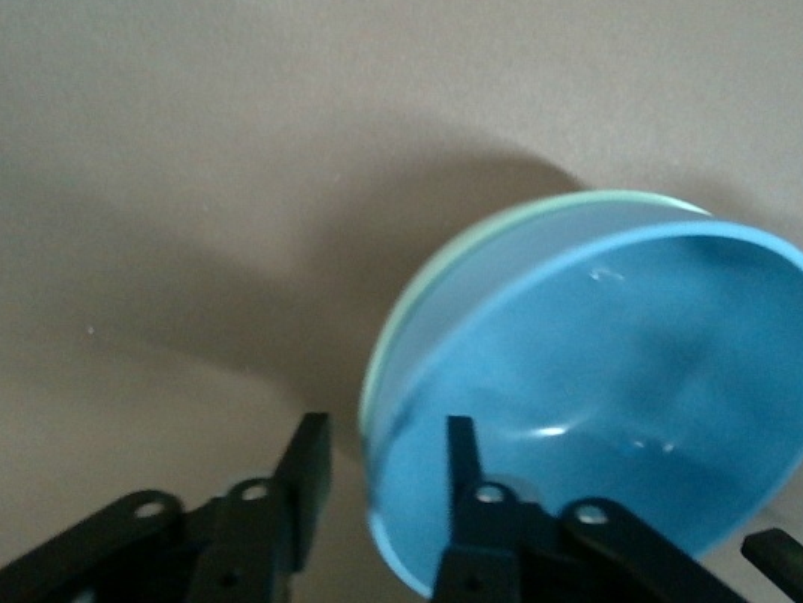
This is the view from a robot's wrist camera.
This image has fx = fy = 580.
**If the gripper moves 6.2 cm in the direction it points, is it still short of the blue bowl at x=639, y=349, or not?**
No.

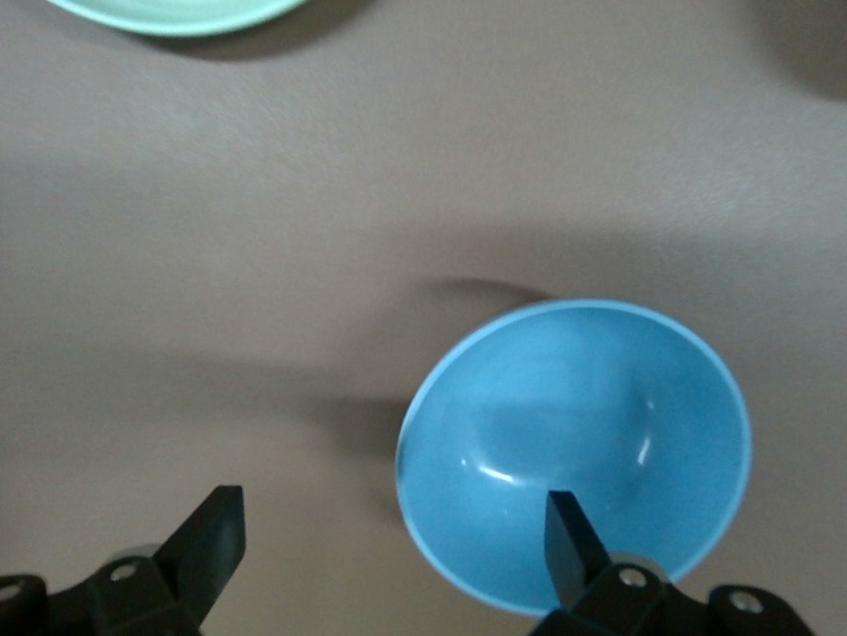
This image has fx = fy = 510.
**If the gripper moves 6 cm in the direction it points, is it still short of the blue bowl at x=592, y=398, or not?**
Yes.

